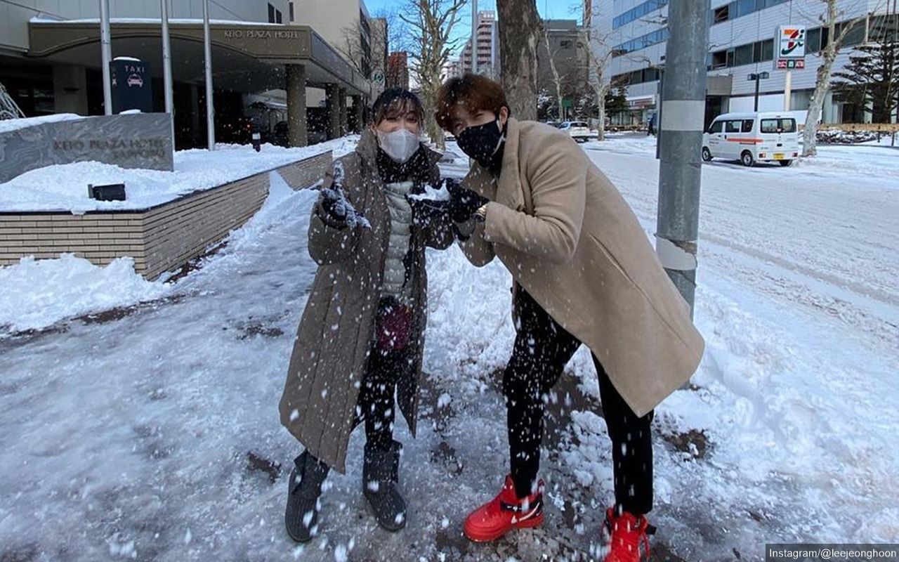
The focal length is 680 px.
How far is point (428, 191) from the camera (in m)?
2.34
